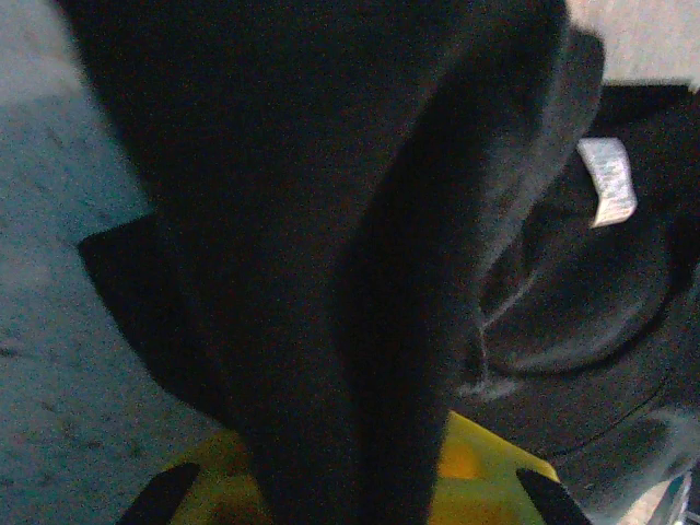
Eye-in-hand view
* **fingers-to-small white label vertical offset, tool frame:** 4 centimetres up
